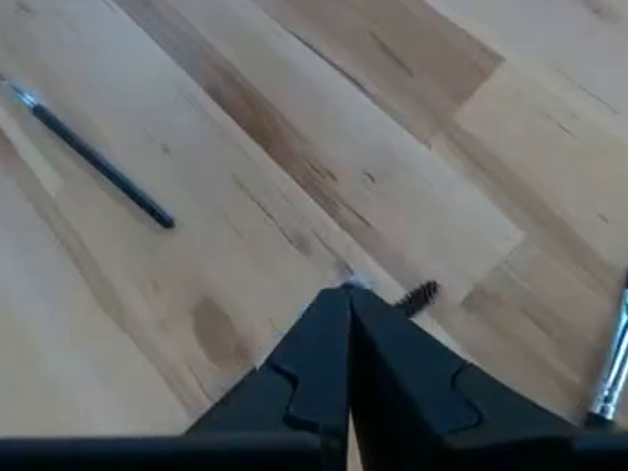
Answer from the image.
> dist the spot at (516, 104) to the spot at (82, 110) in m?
0.197
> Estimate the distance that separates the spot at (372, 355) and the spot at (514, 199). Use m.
0.144
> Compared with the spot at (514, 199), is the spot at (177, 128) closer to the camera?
No.
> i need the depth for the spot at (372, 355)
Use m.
0.084
